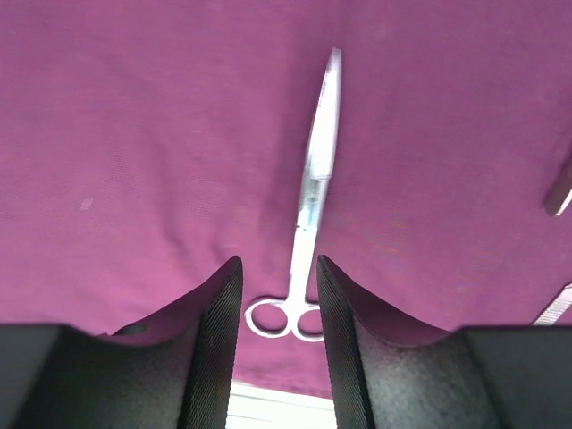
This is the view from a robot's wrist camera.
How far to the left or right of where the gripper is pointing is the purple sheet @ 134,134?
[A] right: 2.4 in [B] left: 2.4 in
B
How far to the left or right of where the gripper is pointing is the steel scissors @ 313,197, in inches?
right: 0.6 in
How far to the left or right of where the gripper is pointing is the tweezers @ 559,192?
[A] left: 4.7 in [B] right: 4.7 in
B
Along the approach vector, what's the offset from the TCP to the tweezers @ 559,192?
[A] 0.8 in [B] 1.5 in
A
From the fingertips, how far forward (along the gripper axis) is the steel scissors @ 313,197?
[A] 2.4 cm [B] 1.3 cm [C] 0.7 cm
A
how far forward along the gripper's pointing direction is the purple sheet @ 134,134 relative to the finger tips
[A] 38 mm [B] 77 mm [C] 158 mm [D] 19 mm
A
